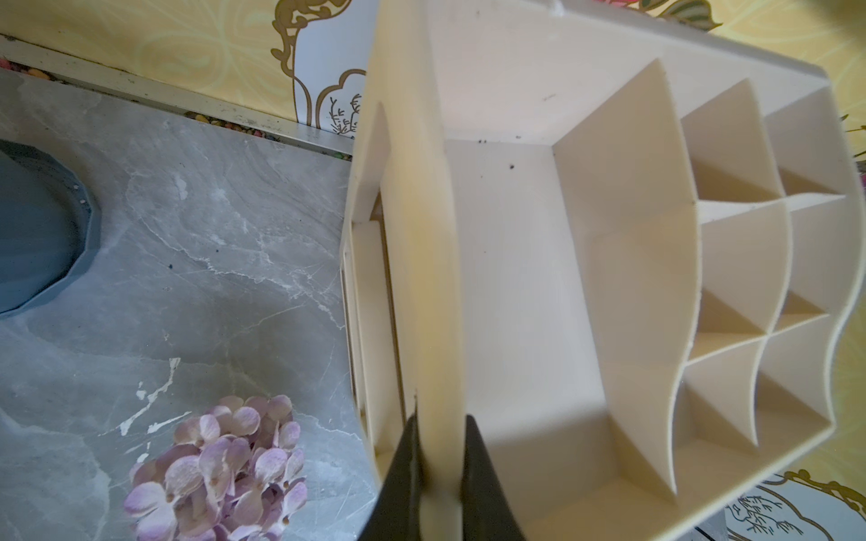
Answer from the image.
Across and up/down, how far is the organizer near (587, 281) from where the TCP is pointing in cm? No need to be exact. -> right: 9 cm, up: 0 cm
How far in front of the tool tip does the organizer near (587, 281) sit along the tool axis, ignoring sideways offset in cm? No need to be exact. -> 9 cm
